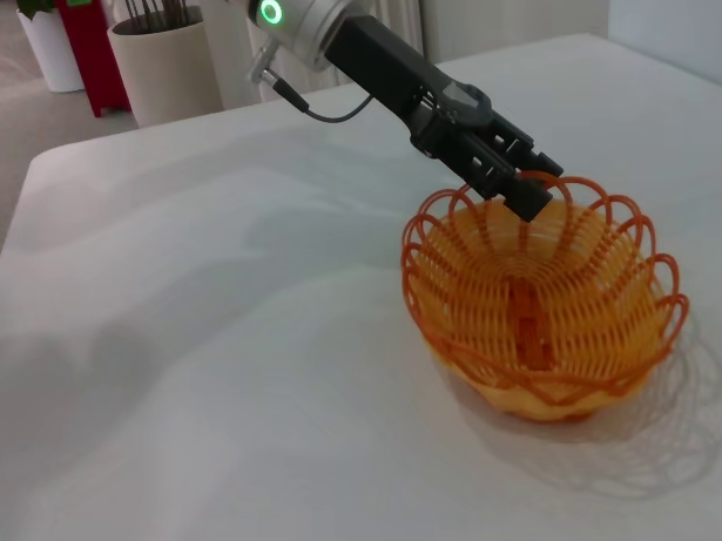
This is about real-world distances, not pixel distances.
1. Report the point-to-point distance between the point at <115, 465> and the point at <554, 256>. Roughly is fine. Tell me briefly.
Just about 24 centimetres.
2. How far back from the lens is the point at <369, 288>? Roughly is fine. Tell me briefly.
Around 41 centimetres.
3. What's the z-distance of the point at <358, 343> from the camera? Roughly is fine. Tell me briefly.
About 37 centimetres from the camera.
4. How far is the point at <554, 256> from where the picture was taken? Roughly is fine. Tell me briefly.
Approximately 39 centimetres.
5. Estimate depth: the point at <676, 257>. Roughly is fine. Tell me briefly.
39 centimetres from the camera.
